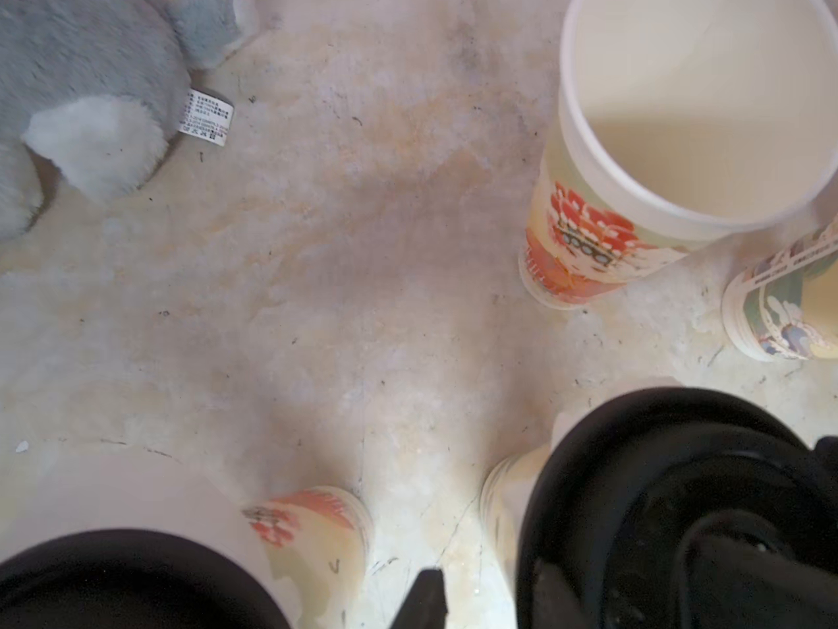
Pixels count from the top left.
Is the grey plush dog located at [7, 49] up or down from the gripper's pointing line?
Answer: up
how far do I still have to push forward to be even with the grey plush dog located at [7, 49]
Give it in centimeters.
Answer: 16.5 cm
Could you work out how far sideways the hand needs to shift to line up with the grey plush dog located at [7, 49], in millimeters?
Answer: 209 mm left
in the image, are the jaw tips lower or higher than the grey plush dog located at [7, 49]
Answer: lower
